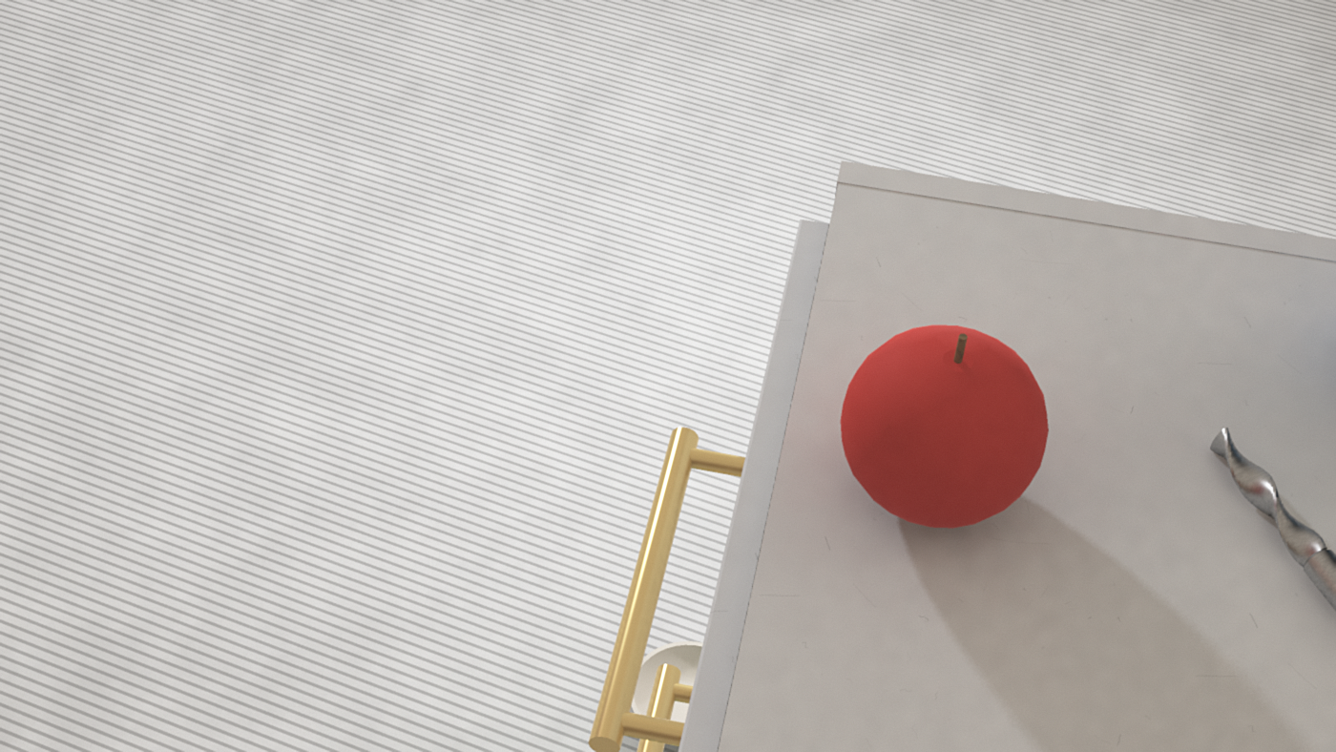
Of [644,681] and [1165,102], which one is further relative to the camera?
[1165,102]

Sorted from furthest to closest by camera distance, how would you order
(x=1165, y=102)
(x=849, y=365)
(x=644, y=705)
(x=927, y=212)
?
(x=1165, y=102) > (x=644, y=705) > (x=927, y=212) > (x=849, y=365)

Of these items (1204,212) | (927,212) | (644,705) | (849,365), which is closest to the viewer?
(849,365)

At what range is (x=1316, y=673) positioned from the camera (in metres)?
0.542

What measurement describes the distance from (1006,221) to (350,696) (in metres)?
0.753

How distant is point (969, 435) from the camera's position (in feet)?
1.751

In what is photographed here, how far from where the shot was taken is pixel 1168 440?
23.71 inches

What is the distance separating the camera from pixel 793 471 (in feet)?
1.926

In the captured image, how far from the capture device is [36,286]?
1.545m

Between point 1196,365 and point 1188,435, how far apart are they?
0.108ft

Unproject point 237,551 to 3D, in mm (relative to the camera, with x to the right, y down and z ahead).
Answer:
(-318, 129, 1365)

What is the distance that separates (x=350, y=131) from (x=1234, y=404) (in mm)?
1207

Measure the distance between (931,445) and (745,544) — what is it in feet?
0.260

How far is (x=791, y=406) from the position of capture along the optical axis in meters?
0.606

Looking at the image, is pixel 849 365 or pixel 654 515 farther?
pixel 654 515

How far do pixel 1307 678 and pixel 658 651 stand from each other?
2.556 feet

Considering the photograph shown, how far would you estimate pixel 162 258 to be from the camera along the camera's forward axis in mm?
1574

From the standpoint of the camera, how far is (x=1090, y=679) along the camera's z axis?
1.763 ft

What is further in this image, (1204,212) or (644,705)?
(1204,212)

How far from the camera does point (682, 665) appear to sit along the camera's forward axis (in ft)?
4.256

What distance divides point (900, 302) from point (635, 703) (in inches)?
26.49

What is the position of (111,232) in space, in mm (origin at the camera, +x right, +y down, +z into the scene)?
(-479, -124, 1593)

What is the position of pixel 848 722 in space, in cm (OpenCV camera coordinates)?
(5.1, 9.8, 52.4)
